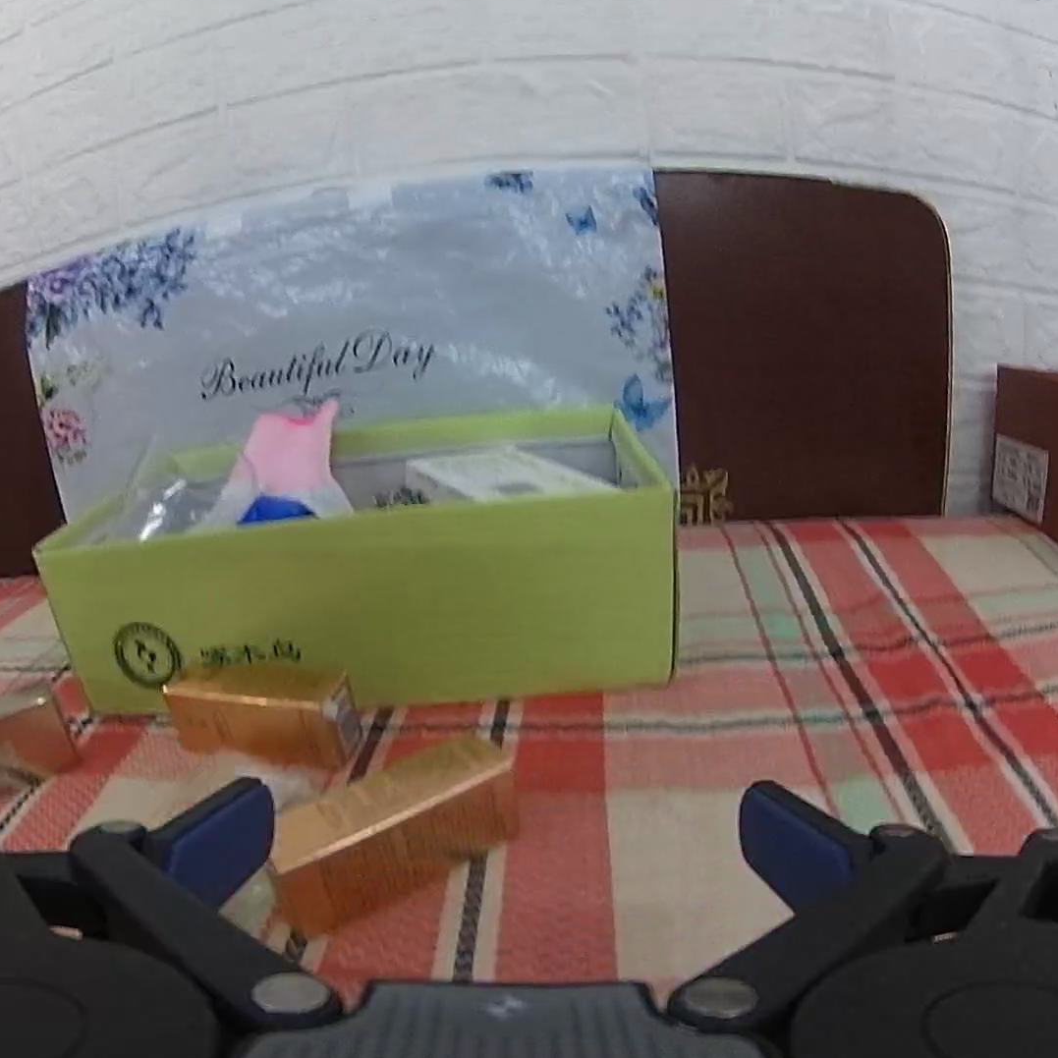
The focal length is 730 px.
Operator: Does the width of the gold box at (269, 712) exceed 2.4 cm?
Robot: yes
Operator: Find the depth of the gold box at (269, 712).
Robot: The gold box at (269, 712) has a depth from the camera of 26.3 cm.
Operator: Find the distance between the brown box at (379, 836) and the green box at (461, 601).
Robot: As the crow flies, the brown box at (379, 836) to the green box at (461, 601) is 10.7 cm.
